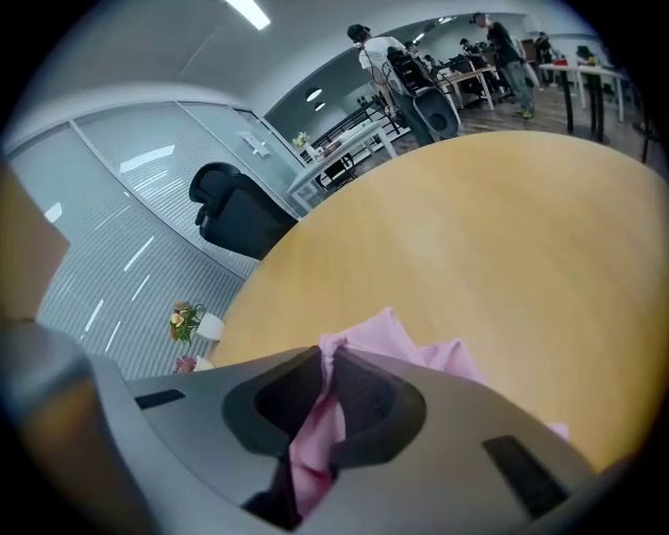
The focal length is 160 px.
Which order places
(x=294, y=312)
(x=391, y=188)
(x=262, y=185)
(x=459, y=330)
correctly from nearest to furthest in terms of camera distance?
(x=459, y=330), (x=294, y=312), (x=391, y=188), (x=262, y=185)

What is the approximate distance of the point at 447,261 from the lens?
0.348 ft

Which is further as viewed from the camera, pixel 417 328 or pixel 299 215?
pixel 299 215

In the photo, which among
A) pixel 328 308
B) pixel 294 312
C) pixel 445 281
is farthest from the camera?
pixel 294 312

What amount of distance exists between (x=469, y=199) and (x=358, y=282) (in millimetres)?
146

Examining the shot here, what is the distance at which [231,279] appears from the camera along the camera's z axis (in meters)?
0.813

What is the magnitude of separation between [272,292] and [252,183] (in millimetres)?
414

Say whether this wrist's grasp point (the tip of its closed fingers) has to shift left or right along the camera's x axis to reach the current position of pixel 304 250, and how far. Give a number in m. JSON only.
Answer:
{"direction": "left", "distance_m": 0.044}

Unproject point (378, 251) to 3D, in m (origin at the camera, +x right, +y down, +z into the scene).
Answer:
(0.052, -0.021, 0.167)

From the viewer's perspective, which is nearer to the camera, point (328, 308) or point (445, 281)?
point (445, 281)

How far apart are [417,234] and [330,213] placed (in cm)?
22.8

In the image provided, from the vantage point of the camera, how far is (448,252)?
10.9cm

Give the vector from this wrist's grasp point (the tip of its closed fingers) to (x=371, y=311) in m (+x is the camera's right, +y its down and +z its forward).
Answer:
(0.041, -0.018, 0.021)

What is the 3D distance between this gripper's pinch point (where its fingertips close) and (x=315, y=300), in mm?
85

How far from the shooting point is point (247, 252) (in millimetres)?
808

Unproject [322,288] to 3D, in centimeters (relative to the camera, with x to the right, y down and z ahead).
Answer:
(-1.0, 2.2, 19.2)

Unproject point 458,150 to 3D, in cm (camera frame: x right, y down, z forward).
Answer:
(20.2, -19.0, 17.3)

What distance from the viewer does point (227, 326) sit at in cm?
37.0

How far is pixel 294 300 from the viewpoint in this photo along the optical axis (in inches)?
8.66

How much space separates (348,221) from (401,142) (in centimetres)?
349.2

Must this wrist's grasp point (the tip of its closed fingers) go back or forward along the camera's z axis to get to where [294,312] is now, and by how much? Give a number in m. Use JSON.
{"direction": "forward", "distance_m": 0.096}

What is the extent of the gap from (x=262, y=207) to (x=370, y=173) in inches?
16.22

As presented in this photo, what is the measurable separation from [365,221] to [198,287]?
0.831 meters

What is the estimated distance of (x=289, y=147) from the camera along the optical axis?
8.852 feet

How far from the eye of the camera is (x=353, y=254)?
0.193m

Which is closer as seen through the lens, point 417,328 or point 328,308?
point 417,328

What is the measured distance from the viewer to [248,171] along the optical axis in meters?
1.331
